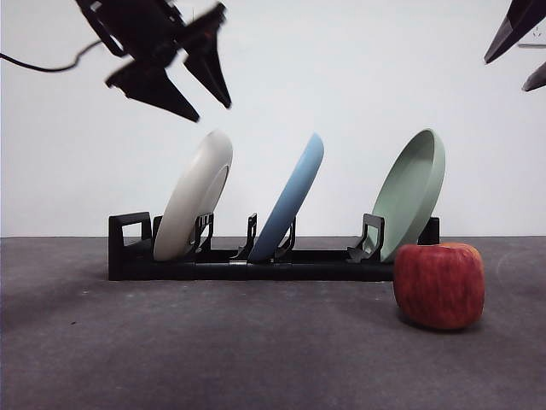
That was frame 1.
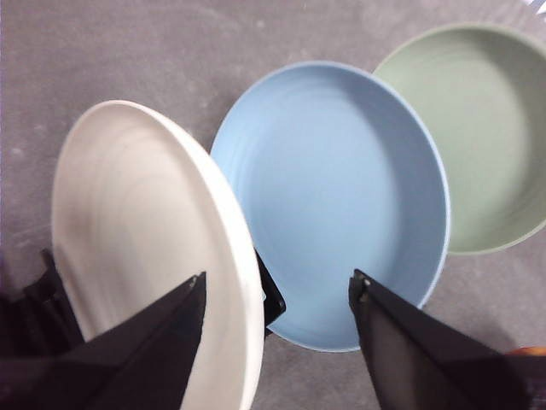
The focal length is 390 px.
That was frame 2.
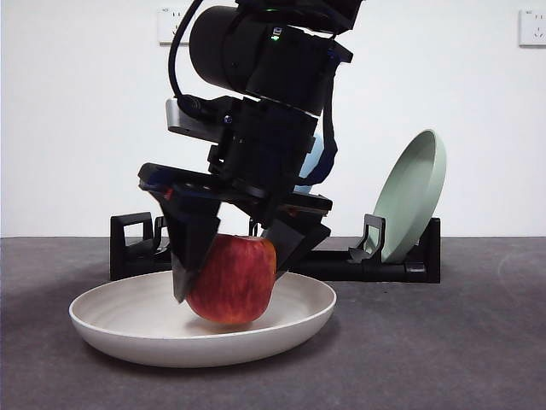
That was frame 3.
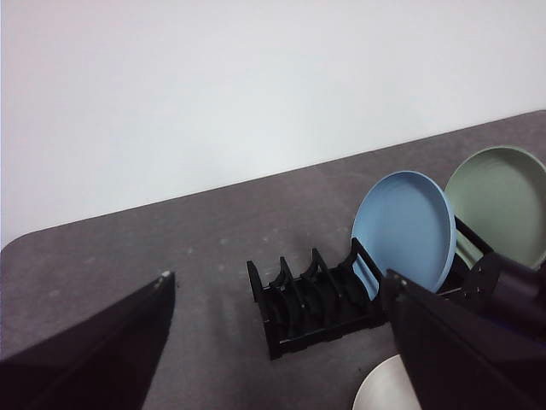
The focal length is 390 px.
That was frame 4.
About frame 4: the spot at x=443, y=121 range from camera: 99.9cm
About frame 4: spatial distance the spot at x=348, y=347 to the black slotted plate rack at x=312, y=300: 8.2cm
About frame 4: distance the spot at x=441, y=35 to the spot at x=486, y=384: 95.9cm
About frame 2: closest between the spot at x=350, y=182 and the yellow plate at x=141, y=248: the yellow plate at x=141, y=248
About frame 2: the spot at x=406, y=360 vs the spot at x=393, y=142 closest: the spot at x=406, y=360
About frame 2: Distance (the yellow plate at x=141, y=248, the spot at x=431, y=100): 29.4cm
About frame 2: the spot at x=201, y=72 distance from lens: 45.9cm
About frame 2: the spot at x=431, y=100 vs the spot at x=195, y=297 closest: the spot at x=195, y=297
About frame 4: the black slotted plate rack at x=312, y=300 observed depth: 57.8cm
